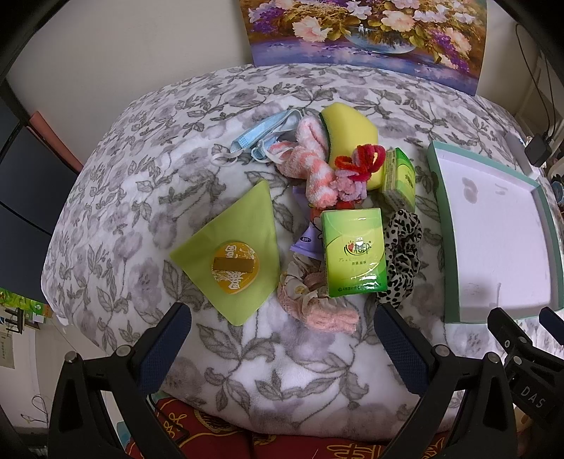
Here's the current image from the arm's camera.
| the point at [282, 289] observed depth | 0.192 meters |
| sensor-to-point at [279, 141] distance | 0.273 meters |
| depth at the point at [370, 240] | 0.152 meters |
